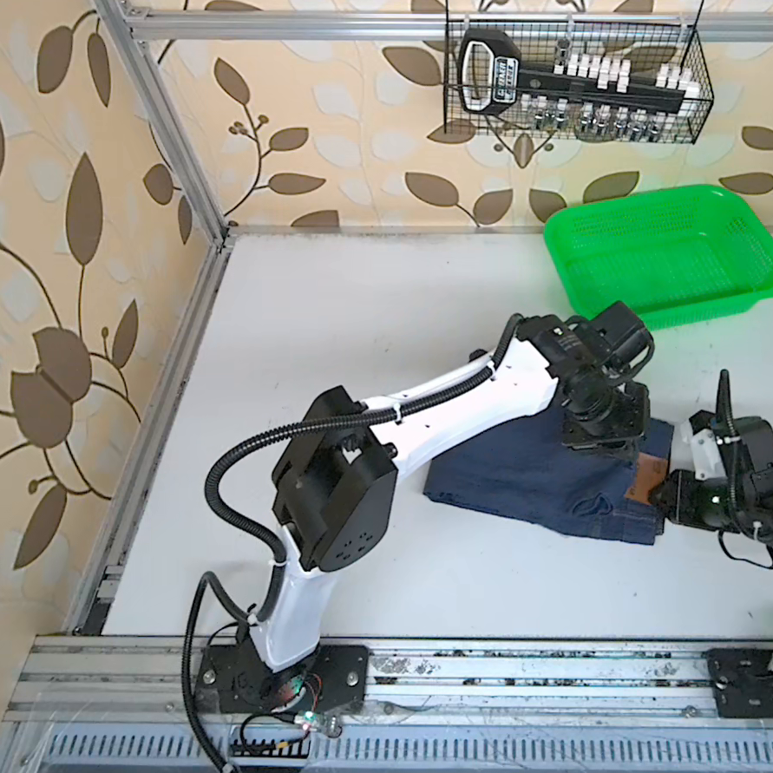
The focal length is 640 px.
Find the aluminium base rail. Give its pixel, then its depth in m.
(96, 704), 0.741 m
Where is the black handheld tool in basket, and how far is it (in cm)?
(492, 78), 86.7 cm
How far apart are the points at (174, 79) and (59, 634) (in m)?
0.811
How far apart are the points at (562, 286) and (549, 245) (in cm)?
8.8
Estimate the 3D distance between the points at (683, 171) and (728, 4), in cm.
31.0
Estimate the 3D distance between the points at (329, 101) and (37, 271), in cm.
49.2
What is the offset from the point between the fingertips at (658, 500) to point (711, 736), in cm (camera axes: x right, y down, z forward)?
1.4, 21.3, -17.0
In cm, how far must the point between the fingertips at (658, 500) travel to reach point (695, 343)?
28.8
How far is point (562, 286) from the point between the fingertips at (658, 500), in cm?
35.4
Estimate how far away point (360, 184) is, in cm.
118.5
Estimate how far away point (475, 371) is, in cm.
56.3
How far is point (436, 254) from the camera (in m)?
1.211
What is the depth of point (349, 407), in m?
0.508
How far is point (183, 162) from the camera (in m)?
1.128
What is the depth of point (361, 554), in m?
0.532
